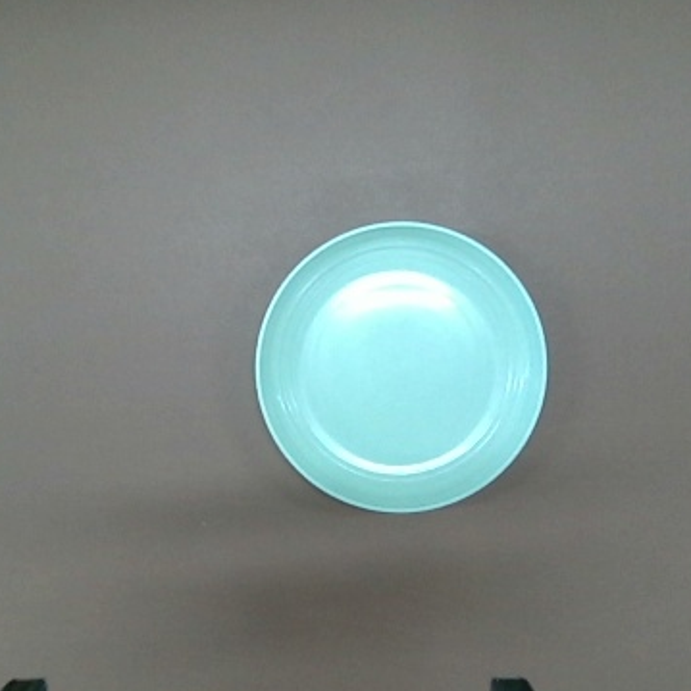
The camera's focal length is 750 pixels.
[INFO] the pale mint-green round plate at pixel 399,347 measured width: 197 mm
